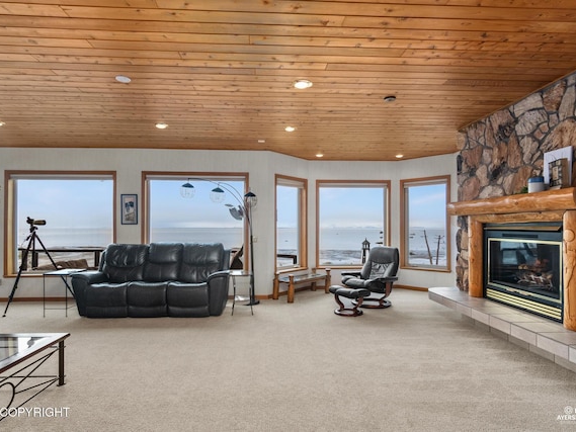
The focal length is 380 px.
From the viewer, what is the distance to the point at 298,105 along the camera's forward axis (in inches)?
164

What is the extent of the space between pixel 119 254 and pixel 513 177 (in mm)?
5257

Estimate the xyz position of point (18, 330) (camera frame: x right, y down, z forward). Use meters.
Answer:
(-3.22, 1.37, 4.47)

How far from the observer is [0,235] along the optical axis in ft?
20.0

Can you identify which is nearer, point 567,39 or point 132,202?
point 567,39

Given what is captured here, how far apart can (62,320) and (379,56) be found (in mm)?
4898

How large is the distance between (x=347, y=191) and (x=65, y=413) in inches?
244

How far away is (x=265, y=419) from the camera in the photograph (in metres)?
2.39

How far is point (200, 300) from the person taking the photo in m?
4.96

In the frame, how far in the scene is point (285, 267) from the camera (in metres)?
7.09

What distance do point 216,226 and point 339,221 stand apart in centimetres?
254

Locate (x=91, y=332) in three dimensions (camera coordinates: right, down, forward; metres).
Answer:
(-2.27, 1.34, 4.33)

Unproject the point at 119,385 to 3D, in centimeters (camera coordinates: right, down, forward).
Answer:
(-129, 131, 288)

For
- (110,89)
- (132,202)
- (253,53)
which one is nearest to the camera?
(253,53)

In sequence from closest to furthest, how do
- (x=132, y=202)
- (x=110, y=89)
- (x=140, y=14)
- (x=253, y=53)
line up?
(x=140, y=14), (x=253, y=53), (x=110, y=89), (x=132, y=202)

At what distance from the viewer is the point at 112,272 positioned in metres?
5.49

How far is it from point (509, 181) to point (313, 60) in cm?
270

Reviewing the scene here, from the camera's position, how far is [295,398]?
2.68 meters

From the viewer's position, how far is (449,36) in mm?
2687

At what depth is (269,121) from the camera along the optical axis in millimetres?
4759

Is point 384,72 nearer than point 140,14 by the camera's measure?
No

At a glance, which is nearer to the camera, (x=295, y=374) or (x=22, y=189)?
(x=295, y=374)

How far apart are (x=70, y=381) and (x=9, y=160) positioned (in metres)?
4.83
